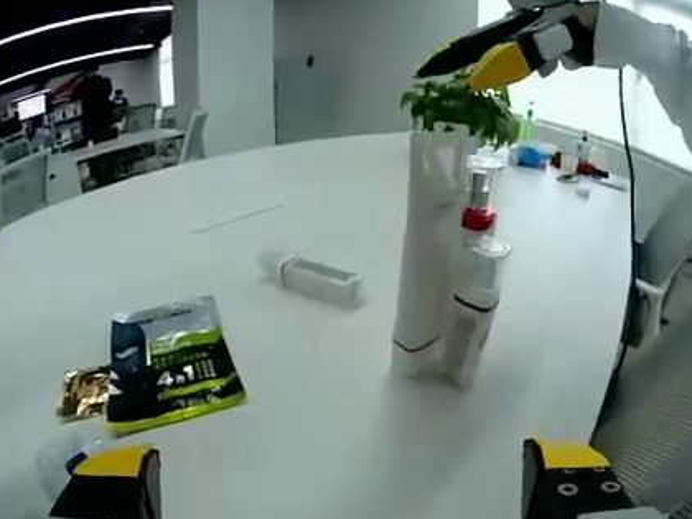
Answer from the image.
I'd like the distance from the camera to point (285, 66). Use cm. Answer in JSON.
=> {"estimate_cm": 346.3}
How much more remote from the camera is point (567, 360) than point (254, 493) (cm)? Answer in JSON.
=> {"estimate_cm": 10.7}
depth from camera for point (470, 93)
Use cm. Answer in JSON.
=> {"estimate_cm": 93.4}
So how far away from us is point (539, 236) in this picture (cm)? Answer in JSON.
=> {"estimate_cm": 55.5}
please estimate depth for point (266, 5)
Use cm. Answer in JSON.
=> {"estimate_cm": 252.3}
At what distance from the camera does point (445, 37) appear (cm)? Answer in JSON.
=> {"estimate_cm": 227.5}
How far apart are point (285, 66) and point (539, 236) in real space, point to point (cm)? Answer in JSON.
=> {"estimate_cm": 373.4}
